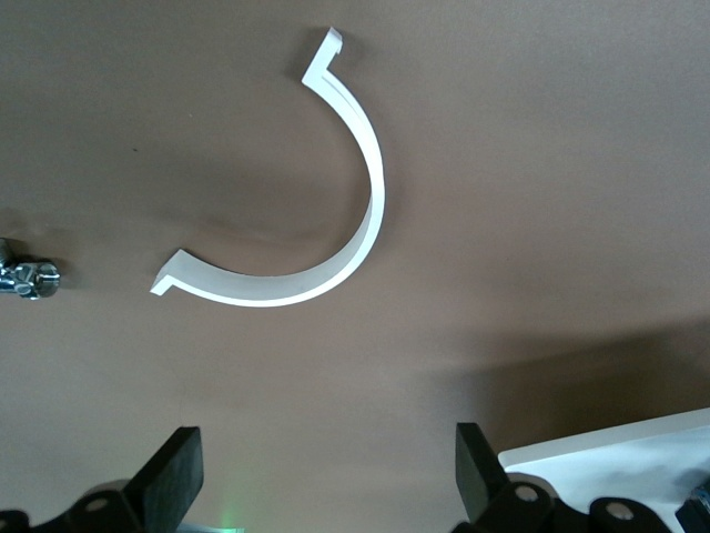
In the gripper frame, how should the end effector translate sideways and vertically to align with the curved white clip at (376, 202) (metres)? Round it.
Right: 0.02 metres and up: 0.09 metres.

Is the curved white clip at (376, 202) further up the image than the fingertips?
Yes.

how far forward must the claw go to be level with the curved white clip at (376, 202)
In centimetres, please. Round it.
Approximately 9 centimetres.

